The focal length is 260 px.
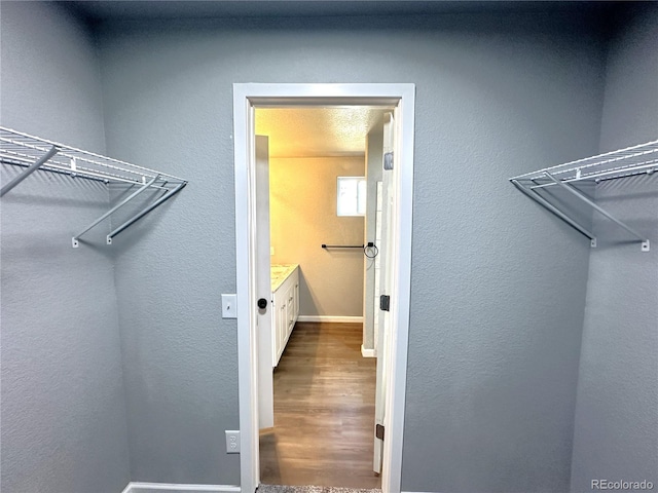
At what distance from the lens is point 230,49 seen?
1160 millimetres

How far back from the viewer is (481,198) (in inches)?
46.9

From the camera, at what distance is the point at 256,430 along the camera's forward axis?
1.37m

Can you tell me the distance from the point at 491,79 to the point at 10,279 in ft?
6.56

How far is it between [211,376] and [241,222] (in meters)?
0.79

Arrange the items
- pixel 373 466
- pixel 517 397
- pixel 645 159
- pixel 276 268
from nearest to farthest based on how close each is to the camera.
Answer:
1. pixel 645 159
2. pixel 517 397
3. pixel 373 466
4. pixel 276 268

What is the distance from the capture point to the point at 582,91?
114 cm

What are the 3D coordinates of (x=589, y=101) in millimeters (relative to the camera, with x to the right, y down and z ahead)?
(1154, -644, 1139)

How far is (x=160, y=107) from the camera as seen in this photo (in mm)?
1191

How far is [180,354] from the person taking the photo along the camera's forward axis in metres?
1.29

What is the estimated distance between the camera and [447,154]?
1.18 m

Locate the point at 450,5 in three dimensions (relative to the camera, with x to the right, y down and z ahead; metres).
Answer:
(0.51, -1.00, 1.07)

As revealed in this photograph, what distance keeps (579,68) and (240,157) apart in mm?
1554

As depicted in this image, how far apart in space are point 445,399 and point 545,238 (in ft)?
2.96

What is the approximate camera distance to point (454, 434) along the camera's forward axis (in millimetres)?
1279

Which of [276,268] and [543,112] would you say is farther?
[276,268]

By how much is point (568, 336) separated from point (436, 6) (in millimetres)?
1598

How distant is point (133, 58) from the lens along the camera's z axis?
1.17 meters

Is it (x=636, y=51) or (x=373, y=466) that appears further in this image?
(x=373, y=466)

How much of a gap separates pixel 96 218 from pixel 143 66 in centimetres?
73

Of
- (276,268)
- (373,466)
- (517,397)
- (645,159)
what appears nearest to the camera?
(645,159)

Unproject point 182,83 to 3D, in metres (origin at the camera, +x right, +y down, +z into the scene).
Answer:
(-0.67, -0.75, 1.18)
